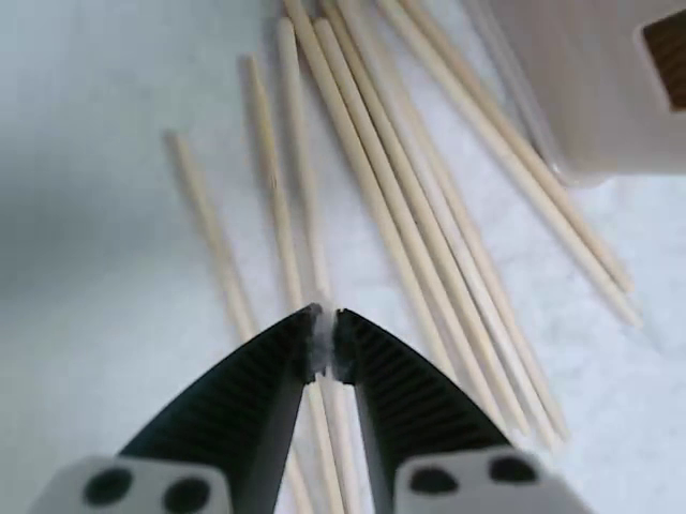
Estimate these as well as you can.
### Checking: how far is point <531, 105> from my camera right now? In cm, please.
Around 18.9 centimetres.

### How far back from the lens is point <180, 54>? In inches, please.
It's about 6.8 inches away.

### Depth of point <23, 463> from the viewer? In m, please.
About 0.178 metres from the camera.

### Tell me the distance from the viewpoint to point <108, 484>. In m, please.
It's roughly 0.075 metres from the lens.

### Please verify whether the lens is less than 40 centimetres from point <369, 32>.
Yes

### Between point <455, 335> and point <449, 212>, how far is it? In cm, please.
That's roughly 4.8 centimetres.

